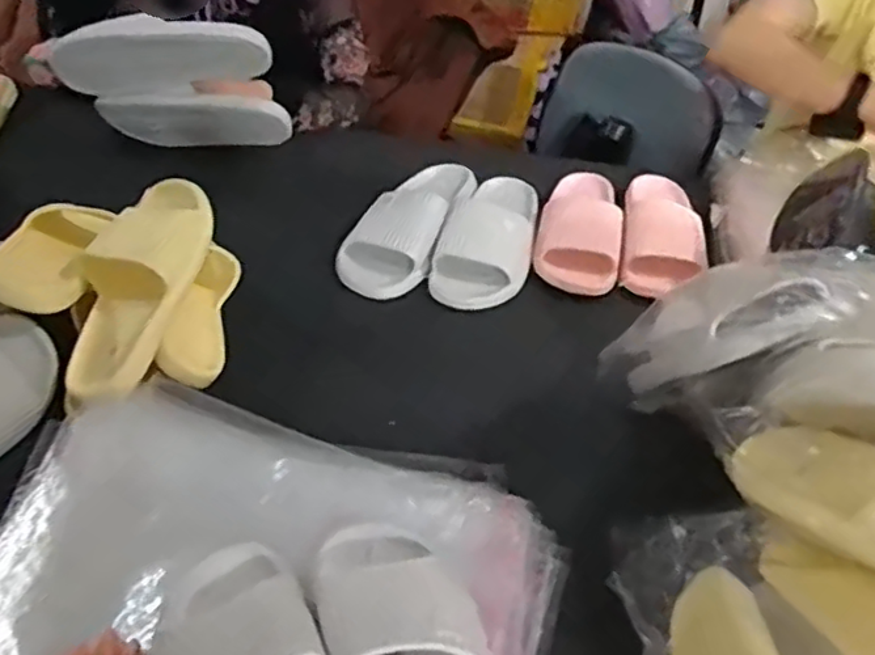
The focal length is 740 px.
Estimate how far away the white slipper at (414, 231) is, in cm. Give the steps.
Edge pixels: (448, 163), (370, 299)
Real size across the line of sight ≈ 20.3 cm
Size in the image = √((448 - 370)² + (299 - 163)²) = 157 px
Depth = focal length · real size / size in the image = 740 · 20.3 / 157 = 95.7 cm
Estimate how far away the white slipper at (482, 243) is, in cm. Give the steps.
Edge pixels: (486, 179), (486, 309)
Real size across the line of sight ≈ 16.3 cm
Size in the image = 309 - 179 = 130 px
Depth = focal length · real size / size in the image = 740 · 16.3 / 130 = 92.8 cm
